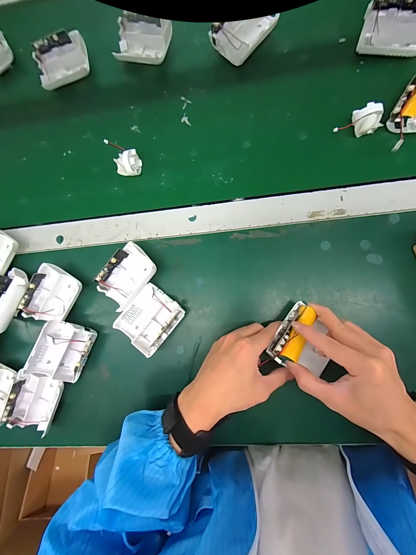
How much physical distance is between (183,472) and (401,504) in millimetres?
204

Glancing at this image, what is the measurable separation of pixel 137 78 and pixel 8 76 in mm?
240

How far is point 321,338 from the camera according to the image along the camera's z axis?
0.249 m

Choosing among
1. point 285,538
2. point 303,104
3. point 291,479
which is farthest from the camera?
point 303,104

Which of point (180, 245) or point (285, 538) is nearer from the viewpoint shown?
point (285, 538)

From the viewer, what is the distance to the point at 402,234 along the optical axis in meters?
0.315

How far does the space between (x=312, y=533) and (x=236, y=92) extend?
53.0 cm

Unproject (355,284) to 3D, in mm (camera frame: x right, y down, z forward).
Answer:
(201, 10, 319)

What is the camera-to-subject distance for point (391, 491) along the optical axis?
0.749 ft

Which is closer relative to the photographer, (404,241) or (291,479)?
(291,479)

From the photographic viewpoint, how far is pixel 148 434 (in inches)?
10.01

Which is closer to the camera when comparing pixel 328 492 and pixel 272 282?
pixel 328 492

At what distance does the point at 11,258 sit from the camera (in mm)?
357

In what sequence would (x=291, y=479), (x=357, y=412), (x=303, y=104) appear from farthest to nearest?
(x=303, y=104) → (x=291, y=479) → (x=357, y=412)

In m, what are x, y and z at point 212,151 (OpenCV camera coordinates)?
(0.007, -0.192, 0.357)

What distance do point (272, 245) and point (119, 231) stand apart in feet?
0.755

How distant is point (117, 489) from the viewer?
0.217 m

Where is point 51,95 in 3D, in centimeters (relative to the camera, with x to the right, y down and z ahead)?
(-26.7, -31.0, 39.8)

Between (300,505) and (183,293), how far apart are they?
263 millimetres

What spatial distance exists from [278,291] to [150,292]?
7.18 inches

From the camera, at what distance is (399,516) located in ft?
0.671

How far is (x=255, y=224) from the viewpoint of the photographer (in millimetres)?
336

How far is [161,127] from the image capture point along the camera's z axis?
37.1 cm
